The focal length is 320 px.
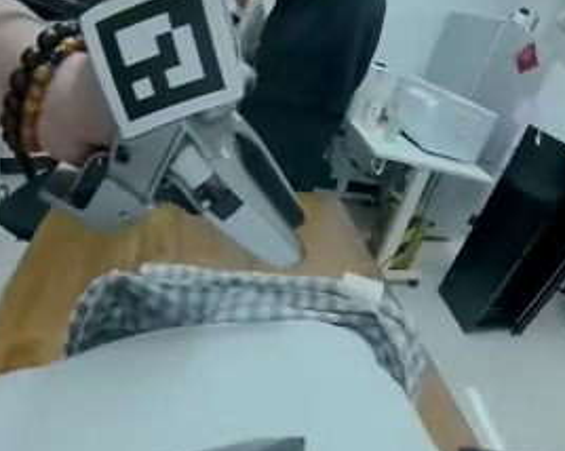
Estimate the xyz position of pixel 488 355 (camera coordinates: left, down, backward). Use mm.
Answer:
(-980, 625, -1269)

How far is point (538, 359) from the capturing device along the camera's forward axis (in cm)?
124.9

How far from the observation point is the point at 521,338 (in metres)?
1.38

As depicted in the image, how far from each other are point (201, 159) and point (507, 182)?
1444 mm

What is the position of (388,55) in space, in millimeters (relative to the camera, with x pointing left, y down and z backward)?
(-592, -1075, -1871)

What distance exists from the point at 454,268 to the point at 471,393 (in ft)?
2.24

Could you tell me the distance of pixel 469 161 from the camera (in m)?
1.24

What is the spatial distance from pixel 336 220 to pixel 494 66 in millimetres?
1483

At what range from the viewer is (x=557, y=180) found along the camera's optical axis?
3.157ft

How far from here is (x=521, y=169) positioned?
1.14 m

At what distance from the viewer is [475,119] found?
3.745 feet

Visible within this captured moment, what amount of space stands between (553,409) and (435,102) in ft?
4.96

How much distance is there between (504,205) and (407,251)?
1.886 feet

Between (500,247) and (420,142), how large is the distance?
1.973 ft

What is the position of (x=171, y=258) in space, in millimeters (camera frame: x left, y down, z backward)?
(173, 47, -519)

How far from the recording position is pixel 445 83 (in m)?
1.70

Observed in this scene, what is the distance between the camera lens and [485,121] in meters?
1.15

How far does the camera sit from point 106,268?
0.48 metres
